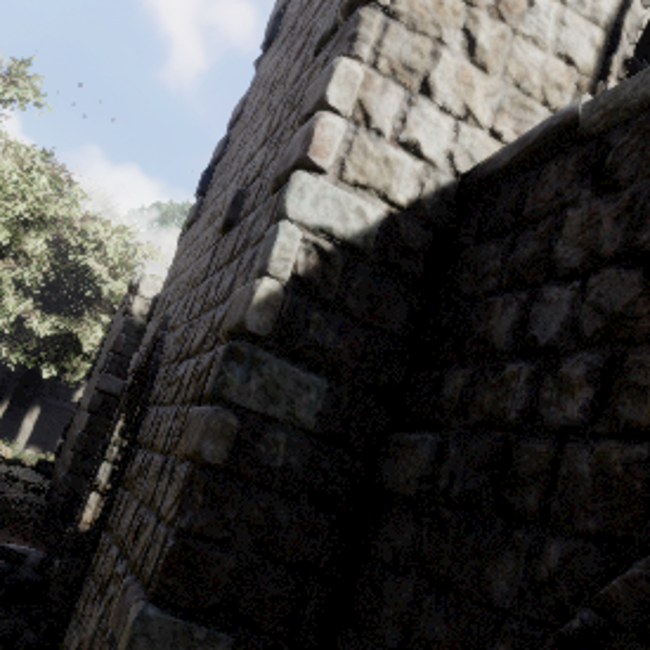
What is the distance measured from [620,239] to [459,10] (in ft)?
9.00

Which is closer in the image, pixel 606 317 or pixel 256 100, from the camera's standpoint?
pixel 606 317

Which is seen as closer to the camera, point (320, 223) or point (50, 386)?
point (320, 223)

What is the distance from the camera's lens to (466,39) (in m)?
5.61

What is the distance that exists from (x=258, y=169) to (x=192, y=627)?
3.94 metres

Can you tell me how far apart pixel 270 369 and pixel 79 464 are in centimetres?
1084

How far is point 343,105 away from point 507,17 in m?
1.58

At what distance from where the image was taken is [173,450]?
5429mm

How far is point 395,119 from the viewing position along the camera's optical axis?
209 inches

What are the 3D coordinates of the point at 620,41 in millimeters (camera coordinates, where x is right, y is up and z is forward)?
(2205, 2119, 6007)

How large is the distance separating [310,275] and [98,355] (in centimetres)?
1445

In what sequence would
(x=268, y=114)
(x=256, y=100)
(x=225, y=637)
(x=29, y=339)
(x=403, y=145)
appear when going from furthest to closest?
1. (x=29, y=339)
2. (x=256, y=100)
3. (x=268, y=114)
4. (x=403, y=145)
5. (x=225, y=637)

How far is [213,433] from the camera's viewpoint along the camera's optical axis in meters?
4.53

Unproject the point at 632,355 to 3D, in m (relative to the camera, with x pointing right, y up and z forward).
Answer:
(1.27, -0.14, 3.24)

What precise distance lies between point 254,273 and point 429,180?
1387 mm

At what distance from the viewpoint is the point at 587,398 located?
11.1ft

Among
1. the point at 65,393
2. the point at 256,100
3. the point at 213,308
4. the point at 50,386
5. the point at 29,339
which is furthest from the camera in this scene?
the point at 65,393

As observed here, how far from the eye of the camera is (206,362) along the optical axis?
5.53 metres

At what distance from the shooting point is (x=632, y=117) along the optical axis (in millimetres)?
3940

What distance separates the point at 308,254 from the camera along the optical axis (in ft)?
16.3

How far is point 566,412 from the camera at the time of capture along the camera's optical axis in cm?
347

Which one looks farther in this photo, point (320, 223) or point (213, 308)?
point (213, 308)

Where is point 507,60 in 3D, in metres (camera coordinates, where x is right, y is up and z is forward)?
(1.30, 1.90, 5.72)
